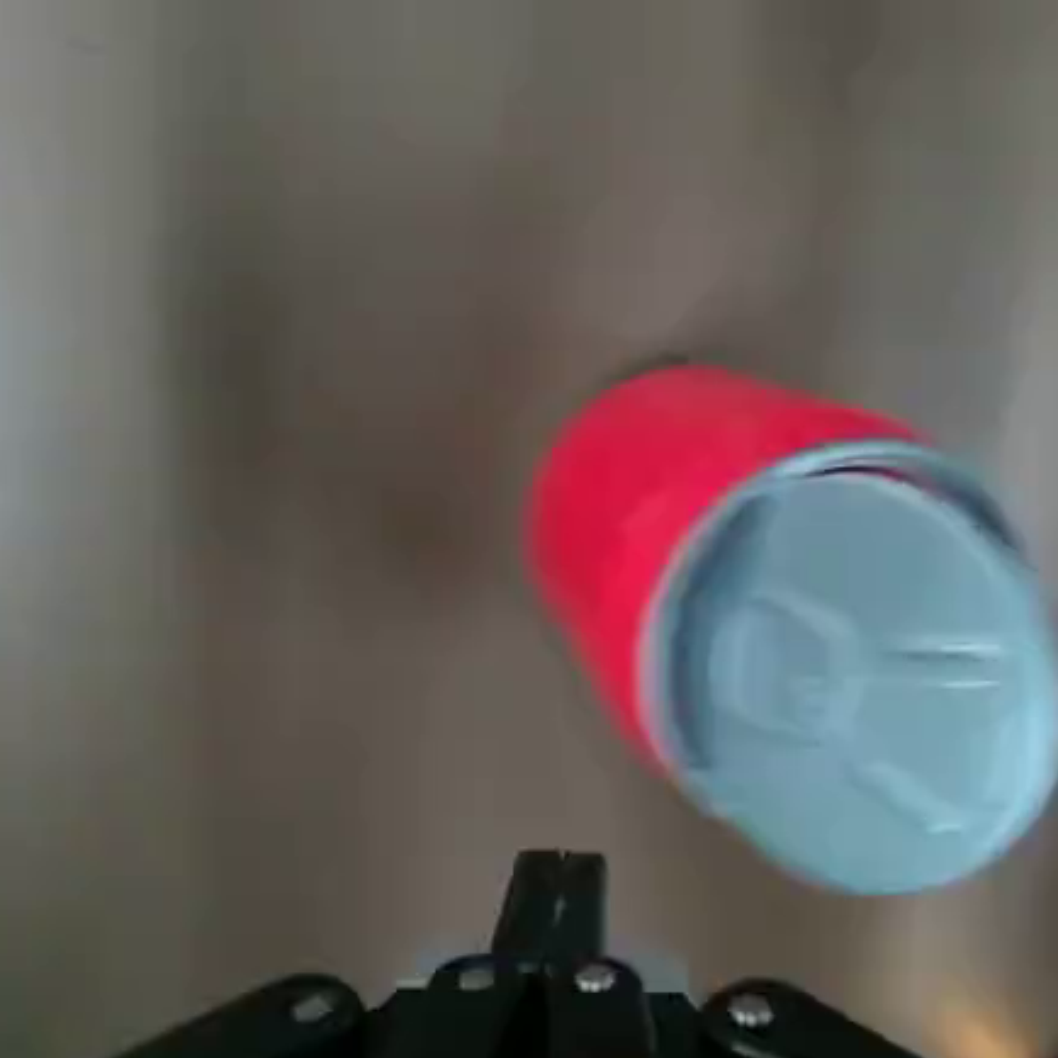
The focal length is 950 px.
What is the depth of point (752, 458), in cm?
35.3
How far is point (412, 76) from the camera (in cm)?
44.8
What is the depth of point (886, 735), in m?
0.385
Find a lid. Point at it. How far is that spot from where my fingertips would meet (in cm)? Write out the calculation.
Where the fingertips would meet: pixel (564, 903), depth: about 15.6 cm
Lid: pixel (862, 682), depth: about 38.1 cm
Ahead = object depth - fingertip depth = 38.1 - 15.6 = 22.5 cm
Right of the fingertips: about 10.8 cm
Down from the fingertips: about -1.6 cm
Straight-line distance = sqrt(ahead^2 + right^2 + down^2) = sqrt(22.5^2 + 10.8^2 + (-1.6)^2) = 25.0 cm
